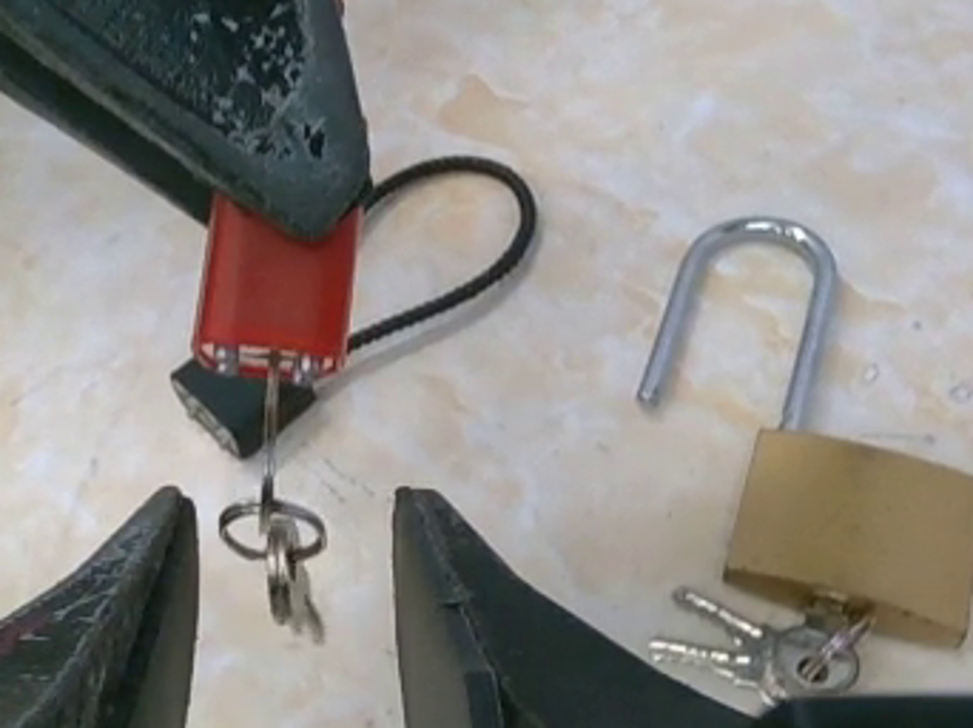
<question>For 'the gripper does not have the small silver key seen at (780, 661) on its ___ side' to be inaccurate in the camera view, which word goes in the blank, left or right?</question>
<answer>right</answer>
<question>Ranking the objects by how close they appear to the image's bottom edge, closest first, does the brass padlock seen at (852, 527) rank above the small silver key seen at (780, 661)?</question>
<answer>no</answer>
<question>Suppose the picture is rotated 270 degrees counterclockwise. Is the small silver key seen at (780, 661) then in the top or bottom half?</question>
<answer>bottom</answer>
